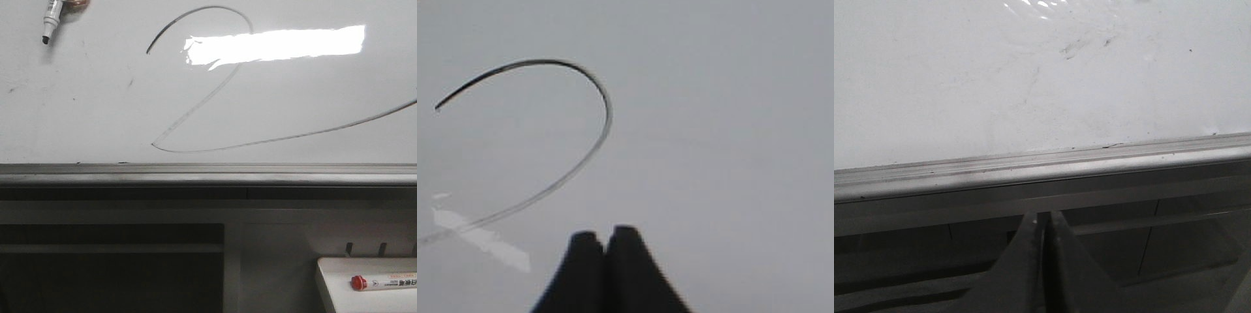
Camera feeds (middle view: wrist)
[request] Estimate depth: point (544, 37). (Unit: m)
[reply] Measured from the camera, point (544, 37) is 0.38 m away.
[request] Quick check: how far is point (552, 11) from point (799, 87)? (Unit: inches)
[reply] The distance from point (552, 11) to point (799, 87) is 6 in.
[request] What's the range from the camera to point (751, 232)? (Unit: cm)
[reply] From where the picture was taken, point (751, 232) is about 31 cm away.
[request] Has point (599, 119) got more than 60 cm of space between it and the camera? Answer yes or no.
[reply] No.
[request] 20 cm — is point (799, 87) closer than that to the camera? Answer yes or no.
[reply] No.
